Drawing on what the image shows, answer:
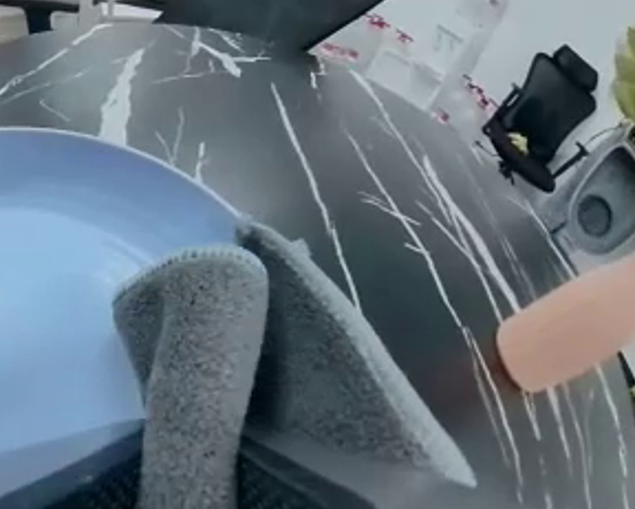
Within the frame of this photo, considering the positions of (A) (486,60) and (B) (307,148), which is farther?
(A) (486,60)

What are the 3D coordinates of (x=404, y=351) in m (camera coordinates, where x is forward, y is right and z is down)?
(0.193, 0.051, 0.054)

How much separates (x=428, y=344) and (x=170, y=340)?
0.166 meters

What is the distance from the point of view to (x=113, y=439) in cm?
7.3

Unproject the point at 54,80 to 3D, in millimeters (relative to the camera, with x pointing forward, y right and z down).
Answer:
(187, -196, -144)

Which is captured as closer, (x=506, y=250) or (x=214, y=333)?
(x=214, y=333)

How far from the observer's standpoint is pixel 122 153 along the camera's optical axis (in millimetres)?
130

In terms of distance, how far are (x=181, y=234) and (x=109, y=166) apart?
0.049 metres

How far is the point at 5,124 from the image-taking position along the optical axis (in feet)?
0.469

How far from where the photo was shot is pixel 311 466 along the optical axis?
7.6cm

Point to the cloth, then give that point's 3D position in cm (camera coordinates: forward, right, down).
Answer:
(199, 362), at (8.3, -3.0, 3.0)

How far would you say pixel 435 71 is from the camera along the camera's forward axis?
2.422 metres

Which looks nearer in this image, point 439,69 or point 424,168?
point 424,168

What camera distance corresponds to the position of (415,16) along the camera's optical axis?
2.454 m

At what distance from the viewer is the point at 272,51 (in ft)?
1.302

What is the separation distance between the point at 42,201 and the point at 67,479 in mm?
130

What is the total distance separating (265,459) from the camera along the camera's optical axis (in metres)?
0.076

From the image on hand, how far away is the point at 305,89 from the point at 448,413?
1.084 ft
